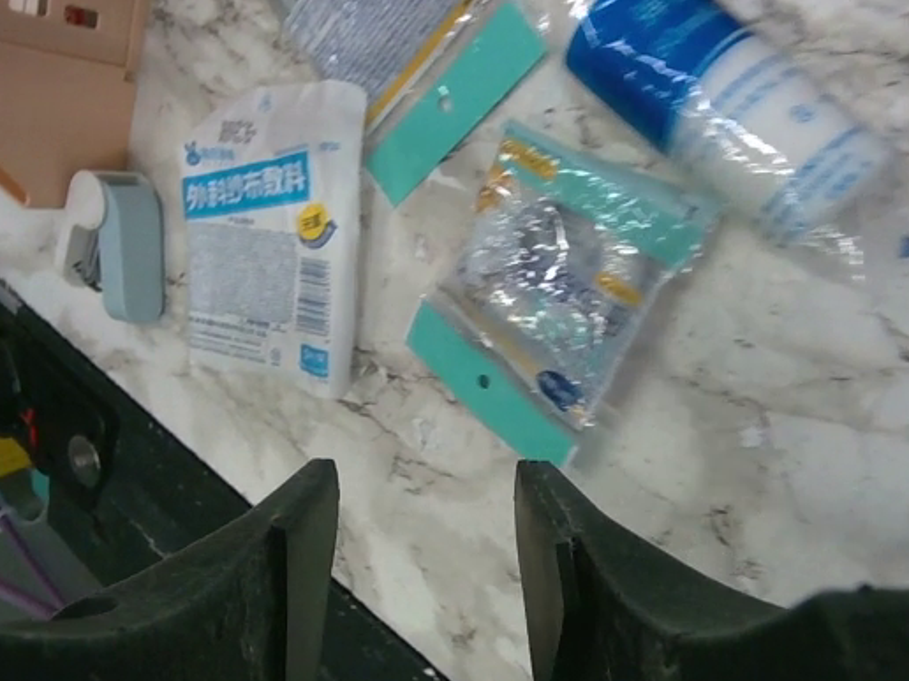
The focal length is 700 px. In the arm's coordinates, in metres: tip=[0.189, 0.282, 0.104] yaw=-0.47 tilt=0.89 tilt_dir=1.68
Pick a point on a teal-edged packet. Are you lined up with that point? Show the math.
Teal-edged packet: pixel (531, 326)
Going straight down, the gripper lands at: (566, 413)
Error right in the image: about -0.012 m
Error up in the image: about 0.026 m
Image right, in the arm's axes = (cos(yaw), sin(yaw)) = (cos(-0.47), sin(-0.47)) = (0.892, -0.453)
Image up, in the arm's axes = (-sin(yaw), cos(yaw)) = (0.453, 0.892)
Move = error right * image right + error up * image up = -0.012 * (0.892, -0.453) + 0.026 * (0.453, 0.892) = (0.001, 0.029) m
New position = tip + move = (0.189, 0.282) + (0.001, 0.029) = (0.190, 0.311) m
Distance to move = sqrt(0.001^2 + 0.029^2) = 0.029 m
Lined up (within 0.02 m)? 0.029 >= 0.02, so no
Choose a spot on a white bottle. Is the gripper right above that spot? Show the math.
White bottle: pixel (675, 65)
Going straight down, the gripper lands at: (566, 413)
Error right in the image: about 0.034 m
Error up in the image: about 0.090 m
Image right, in the arm's axes = (cos(yaw), sin(yaw)) = (cos(-0.47), sin(-0.47)) = (0.892, -0.453)
Image up, in the arm's axes = (-sin(yaw), cos(yaw)) = (0.453, 0.892)
Move = error right * image right + error up * image up = 0.034 * (0.892, -0.453) + 0.090 * (0.453, 0.892) = (0.071, 0.065) m
New position = tip + move = (0.189, 0.282) + (0.071, 0.065) = (0.260, 0.347) m
Distance to move = sqrt(0.071^2 + 0.065^2) = 0.096 m
Lined up (within 0.02 m)? 0.096 >= 0.02, so no
